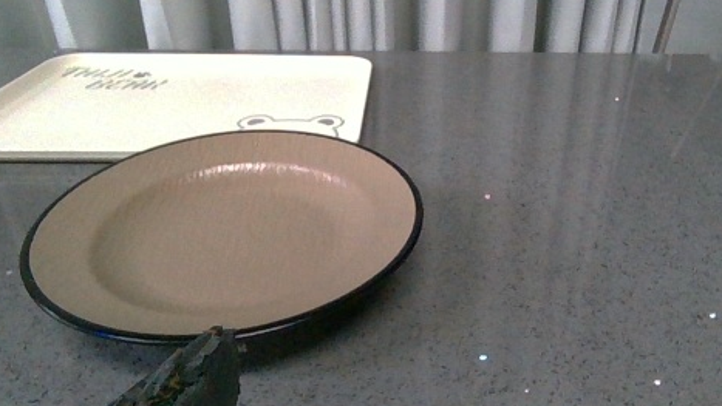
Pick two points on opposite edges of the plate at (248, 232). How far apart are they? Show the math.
True size ≈ 21.9 cm
Edge pixels: (24, 248), (420, 223)
Size in the image = √((420 − 24)² + (248 − 223)²) = 397 px
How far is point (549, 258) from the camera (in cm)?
41.1
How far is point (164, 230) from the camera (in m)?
0.404
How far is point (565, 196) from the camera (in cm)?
48.4
